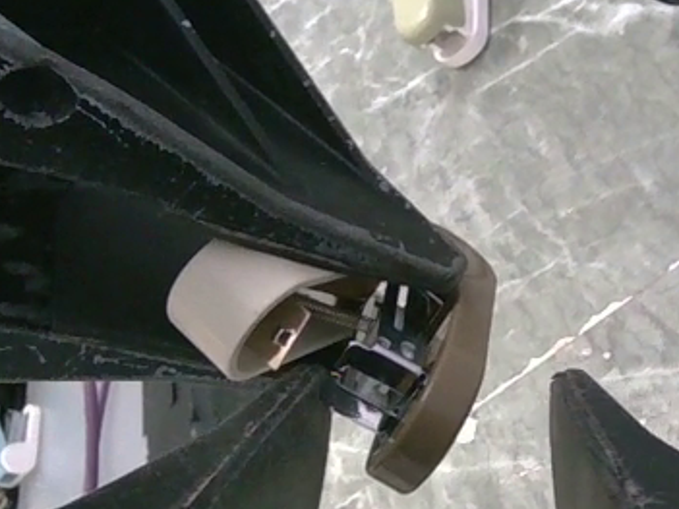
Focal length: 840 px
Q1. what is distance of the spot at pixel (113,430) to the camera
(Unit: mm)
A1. 601 millimeters.

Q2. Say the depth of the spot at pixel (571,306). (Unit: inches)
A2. 12 inches.

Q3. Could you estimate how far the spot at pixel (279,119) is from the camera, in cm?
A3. 16 centimeters.

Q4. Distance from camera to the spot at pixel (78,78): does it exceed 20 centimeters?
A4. No.

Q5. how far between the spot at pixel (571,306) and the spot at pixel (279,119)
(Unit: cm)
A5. 17 centimeters.

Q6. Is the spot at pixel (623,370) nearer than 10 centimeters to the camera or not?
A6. No.

